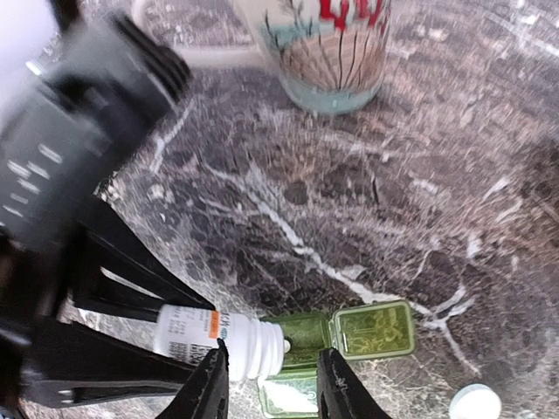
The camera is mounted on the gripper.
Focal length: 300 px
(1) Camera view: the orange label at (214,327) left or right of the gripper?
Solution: Left.
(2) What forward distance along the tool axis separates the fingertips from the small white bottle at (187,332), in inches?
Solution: 0.7 inches.
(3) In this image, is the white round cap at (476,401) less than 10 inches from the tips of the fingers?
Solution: Yes.
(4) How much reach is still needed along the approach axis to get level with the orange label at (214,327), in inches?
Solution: 0.9 inches.
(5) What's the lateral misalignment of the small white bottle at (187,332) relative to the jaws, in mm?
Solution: 35 millimetres left.
